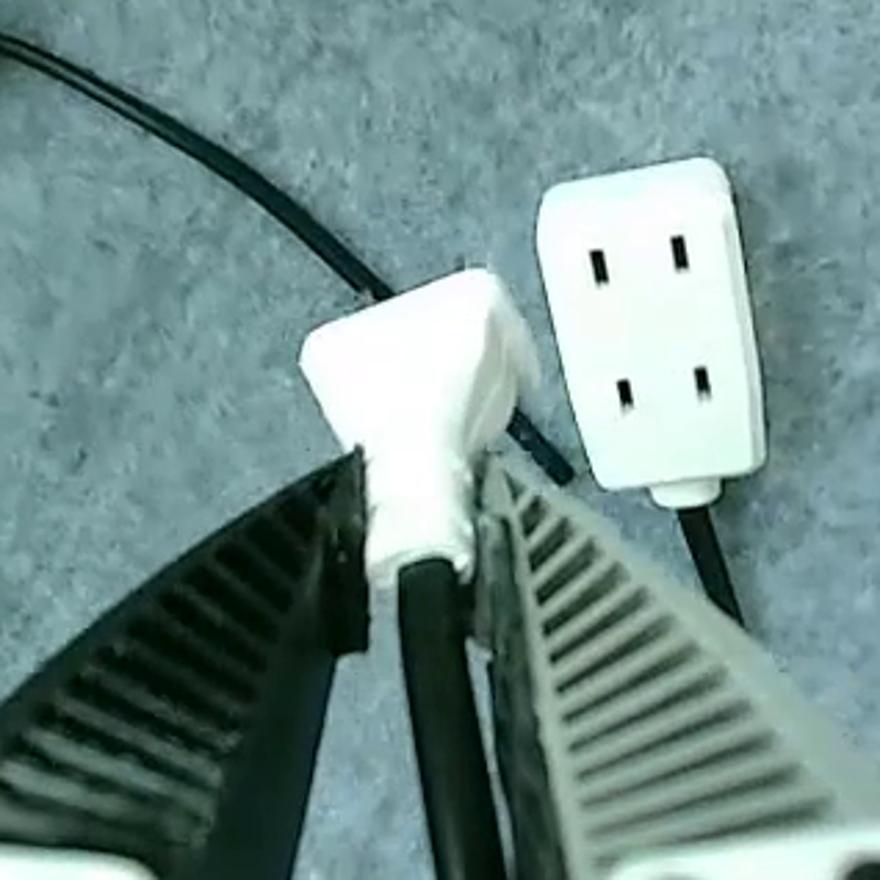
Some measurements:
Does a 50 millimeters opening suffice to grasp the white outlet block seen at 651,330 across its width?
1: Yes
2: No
1
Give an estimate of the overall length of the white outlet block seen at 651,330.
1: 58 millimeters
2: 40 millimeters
1
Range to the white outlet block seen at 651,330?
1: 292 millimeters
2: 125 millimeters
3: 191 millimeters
3
